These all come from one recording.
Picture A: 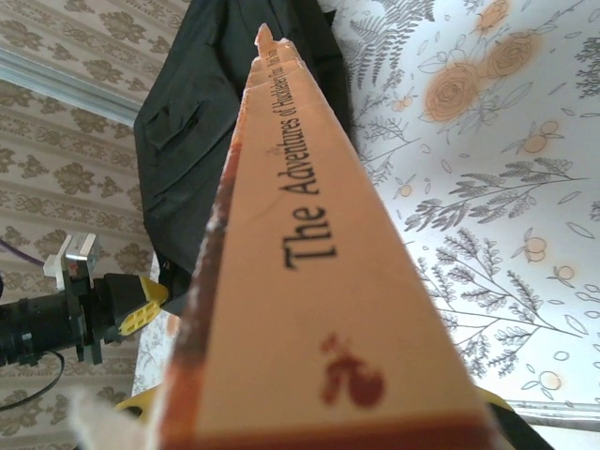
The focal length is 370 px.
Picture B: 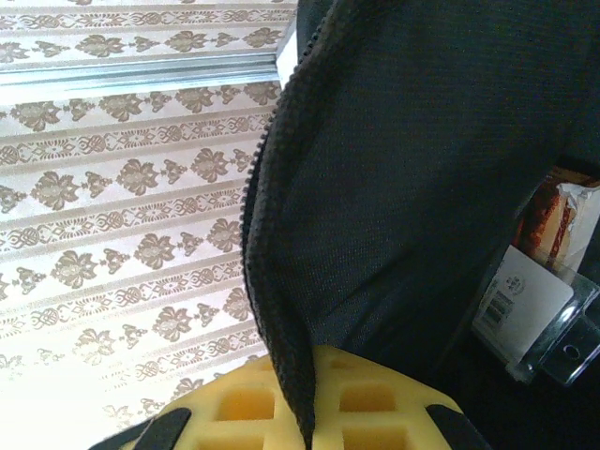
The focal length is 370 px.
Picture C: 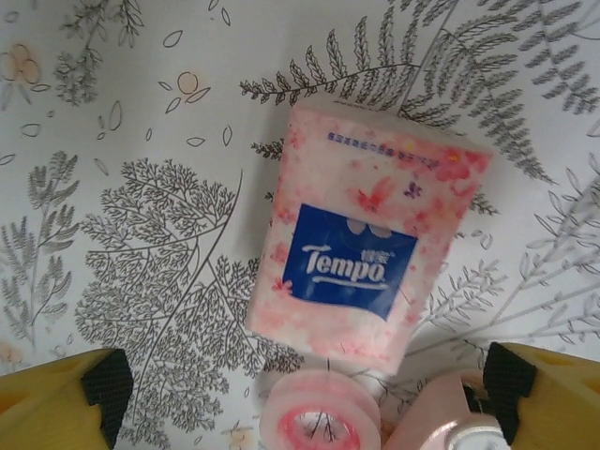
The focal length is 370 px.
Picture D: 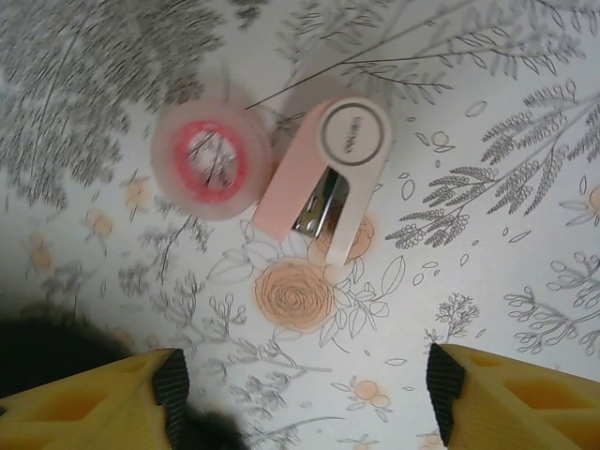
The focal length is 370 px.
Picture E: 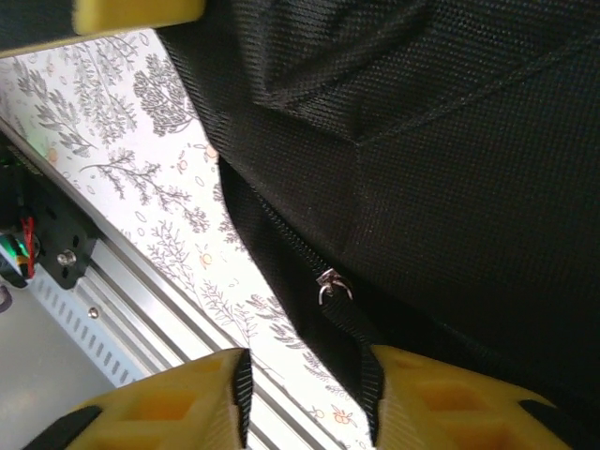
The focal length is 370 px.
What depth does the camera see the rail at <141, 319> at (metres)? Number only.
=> 0.289
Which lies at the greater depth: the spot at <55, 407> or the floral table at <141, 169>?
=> spot at <55, 407>
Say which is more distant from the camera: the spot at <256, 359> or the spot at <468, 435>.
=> spot at <256, 359>
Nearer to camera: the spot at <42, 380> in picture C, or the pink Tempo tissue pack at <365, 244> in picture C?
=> spot at <42, 380> in picture C
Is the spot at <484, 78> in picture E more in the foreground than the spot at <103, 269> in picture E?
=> yes
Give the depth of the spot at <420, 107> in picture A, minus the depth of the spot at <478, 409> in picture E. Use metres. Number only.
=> 0.219
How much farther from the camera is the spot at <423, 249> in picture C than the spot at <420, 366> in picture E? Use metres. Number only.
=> 0.021
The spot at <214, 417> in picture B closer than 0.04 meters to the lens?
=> no
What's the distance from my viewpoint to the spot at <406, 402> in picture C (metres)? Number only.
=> 0.149
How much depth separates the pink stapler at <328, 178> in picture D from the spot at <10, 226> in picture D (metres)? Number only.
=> 0.059
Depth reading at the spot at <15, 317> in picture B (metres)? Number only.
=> 0.607
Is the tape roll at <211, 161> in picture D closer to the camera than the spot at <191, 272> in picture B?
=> yes
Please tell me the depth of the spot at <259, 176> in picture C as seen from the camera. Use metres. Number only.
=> 0.130
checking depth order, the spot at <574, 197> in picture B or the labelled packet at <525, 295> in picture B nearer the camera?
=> spot at <574, 197> in picture B
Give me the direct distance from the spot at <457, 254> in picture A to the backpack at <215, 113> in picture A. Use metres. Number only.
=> 0.293
